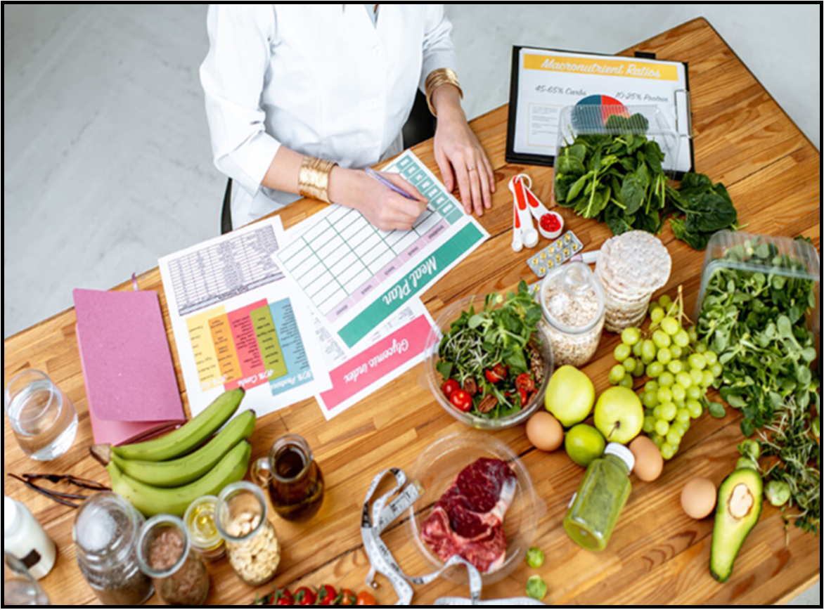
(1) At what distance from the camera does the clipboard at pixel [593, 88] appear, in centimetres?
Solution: 145 centimetres
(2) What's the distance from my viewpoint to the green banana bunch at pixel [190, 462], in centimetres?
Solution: 112 centimetres
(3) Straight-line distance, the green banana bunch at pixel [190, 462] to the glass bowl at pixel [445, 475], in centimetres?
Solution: 36 centimetres
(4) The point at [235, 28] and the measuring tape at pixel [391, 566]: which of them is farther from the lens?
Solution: The point at [235, 28]
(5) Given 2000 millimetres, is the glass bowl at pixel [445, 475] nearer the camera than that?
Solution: Yes
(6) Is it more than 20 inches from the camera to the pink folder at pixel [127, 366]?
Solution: Yes
